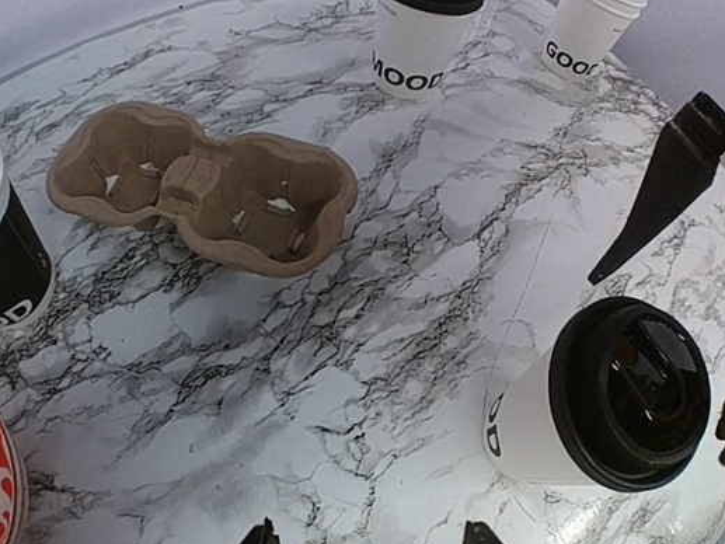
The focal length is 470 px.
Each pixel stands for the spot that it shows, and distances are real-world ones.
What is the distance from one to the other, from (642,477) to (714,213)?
41.0cm

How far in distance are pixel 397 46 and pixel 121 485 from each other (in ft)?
1.238

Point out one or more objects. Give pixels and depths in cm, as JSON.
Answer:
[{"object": "cardboard carrier", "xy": [204, 201], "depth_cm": 28.5}]

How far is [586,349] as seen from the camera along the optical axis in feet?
0.576

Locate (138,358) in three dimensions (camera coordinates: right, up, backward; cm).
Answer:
(-14.0, -5.2, -26.9)

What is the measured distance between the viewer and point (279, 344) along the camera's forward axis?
0.945 ft

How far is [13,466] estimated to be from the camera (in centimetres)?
18.3

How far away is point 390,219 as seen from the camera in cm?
34.5

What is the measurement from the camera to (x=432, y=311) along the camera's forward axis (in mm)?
314

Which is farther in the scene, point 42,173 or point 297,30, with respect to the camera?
point 297,30

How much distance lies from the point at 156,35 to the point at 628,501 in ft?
1.941

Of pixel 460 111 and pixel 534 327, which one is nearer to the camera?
pixel 534 327

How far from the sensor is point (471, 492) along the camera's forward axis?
0.848ft

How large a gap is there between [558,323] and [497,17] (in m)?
0.418

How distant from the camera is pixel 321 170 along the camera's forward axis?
1.021 ft

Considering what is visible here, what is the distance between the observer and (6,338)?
258 millimetres

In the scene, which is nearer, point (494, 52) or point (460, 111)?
point (460, 111)

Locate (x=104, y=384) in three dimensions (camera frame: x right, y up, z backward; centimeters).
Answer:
(-16.0, -6.8, -25.7)
